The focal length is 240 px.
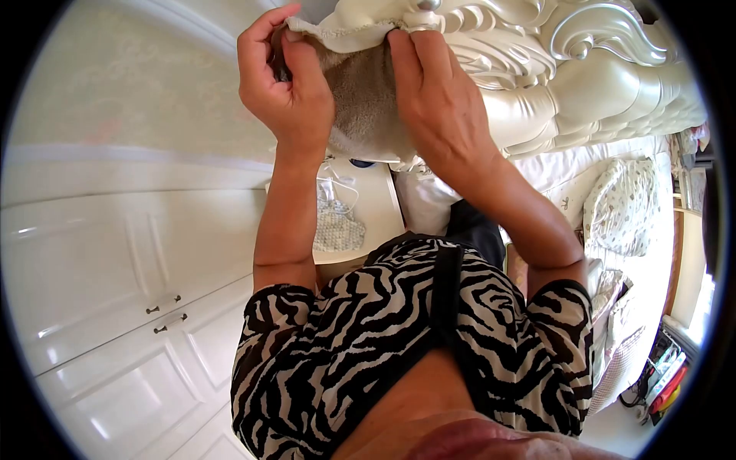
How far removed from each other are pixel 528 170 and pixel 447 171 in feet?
2.755

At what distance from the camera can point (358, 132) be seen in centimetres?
31.4

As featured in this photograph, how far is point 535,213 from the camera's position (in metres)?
0.199

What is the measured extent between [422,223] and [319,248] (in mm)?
415

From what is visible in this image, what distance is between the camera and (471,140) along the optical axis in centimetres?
16.2

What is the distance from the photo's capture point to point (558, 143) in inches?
18.32

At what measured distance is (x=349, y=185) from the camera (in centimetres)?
89.0

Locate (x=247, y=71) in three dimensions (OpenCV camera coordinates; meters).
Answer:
(-0.075, -0.100, 0.119)

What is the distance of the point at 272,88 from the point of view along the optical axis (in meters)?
0.136

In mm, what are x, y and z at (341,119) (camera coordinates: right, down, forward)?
(-23, -127, 271)

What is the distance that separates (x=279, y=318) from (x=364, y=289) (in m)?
0.104

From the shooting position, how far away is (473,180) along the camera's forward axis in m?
0.186

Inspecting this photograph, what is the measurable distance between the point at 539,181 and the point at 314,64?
978 mm

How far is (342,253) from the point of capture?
90.4 centimetres

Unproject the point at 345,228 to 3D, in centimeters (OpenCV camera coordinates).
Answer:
(-5.6, 2.2, 89.7)

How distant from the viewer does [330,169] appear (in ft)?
2.979
